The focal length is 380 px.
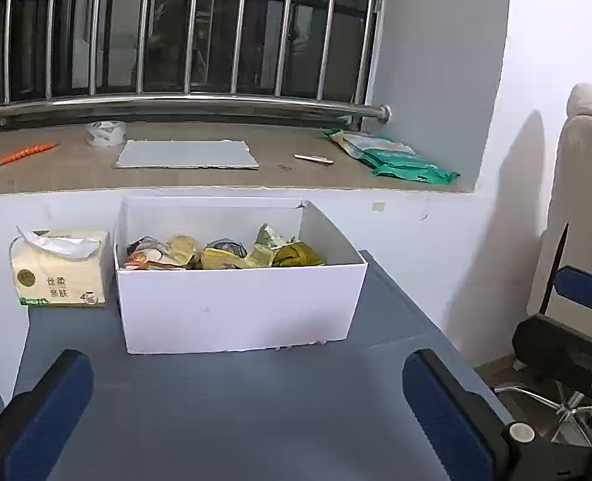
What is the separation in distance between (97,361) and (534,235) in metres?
1.172

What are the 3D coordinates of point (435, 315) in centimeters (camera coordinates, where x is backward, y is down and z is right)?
(-99.6, 20.5, 39.5)

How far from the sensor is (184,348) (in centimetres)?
41.5

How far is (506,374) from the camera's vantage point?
4.253ft

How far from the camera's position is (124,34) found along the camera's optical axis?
2.685 ft

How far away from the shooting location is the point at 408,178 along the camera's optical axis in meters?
0.810

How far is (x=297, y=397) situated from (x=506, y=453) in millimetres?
354

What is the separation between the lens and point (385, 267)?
0.828 m

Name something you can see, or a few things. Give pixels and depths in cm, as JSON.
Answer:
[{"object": "white open box", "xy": [240, 309], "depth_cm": 41.0}, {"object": "tissue pack", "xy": [62, 269], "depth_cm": 41.6}, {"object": "dark grey table", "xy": [234, 432], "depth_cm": 33.7}, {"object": "windowsill", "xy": [190, 181], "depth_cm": 61.1}]

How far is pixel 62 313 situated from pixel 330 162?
23.62 inches

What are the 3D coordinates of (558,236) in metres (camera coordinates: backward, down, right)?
(-0.715, -0.010, 0.608)

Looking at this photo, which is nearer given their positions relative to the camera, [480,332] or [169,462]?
[169,462]

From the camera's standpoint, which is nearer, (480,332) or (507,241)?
(507,241)

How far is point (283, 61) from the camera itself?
3.125 feet

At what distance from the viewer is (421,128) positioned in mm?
982

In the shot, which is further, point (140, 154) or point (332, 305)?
point (140, 154)

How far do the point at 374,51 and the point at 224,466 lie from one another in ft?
3.977

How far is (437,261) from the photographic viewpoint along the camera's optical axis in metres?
0.885
